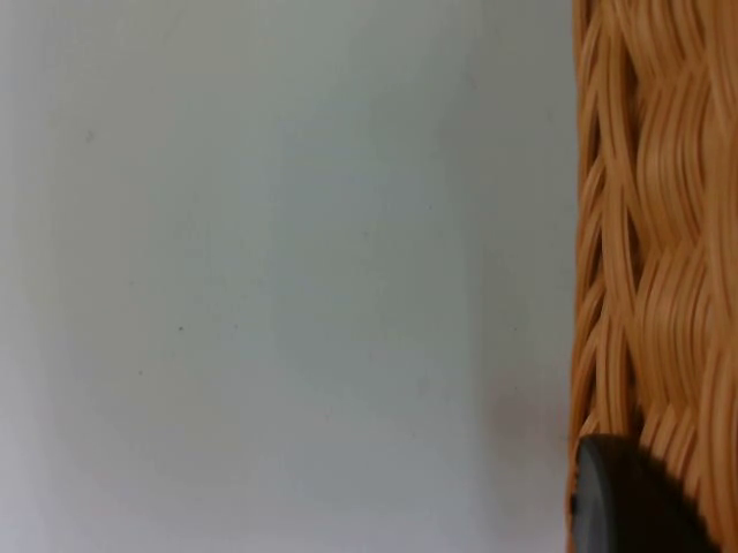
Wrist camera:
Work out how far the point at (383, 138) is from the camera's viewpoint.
28.0 centimetres

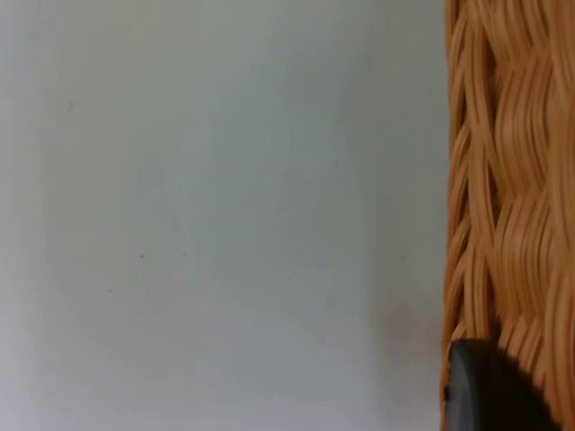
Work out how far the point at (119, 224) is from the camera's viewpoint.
24.4 centimetres

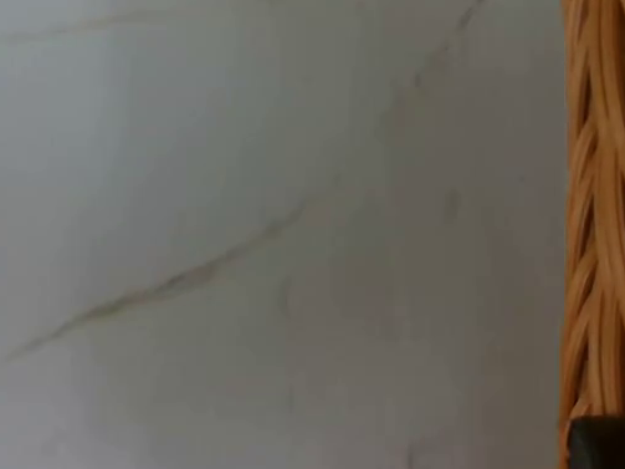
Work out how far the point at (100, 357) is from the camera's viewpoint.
15.6 centimetres

